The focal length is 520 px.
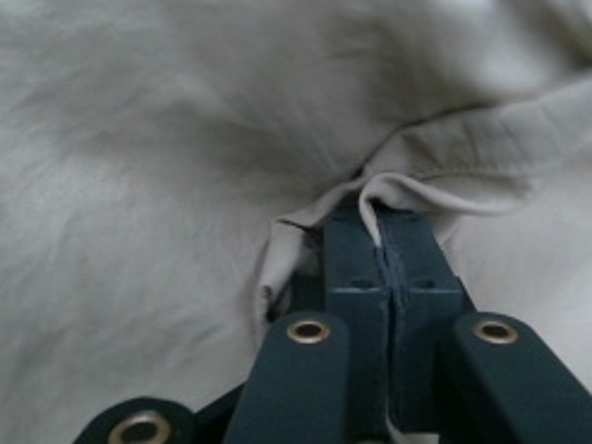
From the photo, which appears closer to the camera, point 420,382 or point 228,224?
point 420,382

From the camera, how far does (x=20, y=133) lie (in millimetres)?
117

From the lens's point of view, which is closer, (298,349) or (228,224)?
(298,349)

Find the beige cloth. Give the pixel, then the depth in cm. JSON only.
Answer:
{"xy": [109, 111], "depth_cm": 11.6}

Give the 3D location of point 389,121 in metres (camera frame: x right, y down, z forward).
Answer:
(0.021, -0.023, 0.116)

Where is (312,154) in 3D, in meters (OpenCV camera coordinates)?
(0.004, -0.015, 0.117)

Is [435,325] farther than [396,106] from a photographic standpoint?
No

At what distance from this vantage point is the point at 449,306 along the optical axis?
80 mm

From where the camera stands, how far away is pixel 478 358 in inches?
2.64

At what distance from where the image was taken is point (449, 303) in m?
0.08

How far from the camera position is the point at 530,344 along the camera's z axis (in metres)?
0.07

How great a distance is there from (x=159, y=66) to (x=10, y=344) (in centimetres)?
6.3

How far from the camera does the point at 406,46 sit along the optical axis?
106 millimetres

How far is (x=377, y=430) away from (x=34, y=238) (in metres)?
0.08

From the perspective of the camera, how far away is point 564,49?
0.11 metres

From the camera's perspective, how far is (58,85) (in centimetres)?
11.8

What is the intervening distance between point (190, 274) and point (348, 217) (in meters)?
0.03

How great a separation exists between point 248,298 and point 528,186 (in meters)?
0.06
